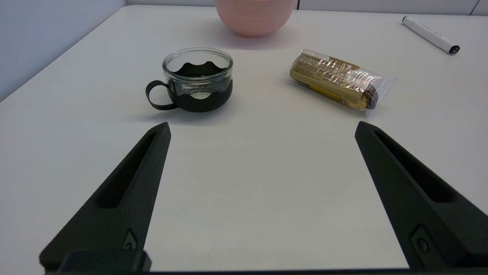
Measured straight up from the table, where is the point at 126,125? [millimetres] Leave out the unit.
0
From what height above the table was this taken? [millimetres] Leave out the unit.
177
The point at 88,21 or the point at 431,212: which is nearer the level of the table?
point at 88,21
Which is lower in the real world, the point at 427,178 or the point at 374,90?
point at 374,90
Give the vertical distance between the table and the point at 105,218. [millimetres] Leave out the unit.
112
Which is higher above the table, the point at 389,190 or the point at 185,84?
point at 389,190
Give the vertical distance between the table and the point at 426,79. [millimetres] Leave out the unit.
0
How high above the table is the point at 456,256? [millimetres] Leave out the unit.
112
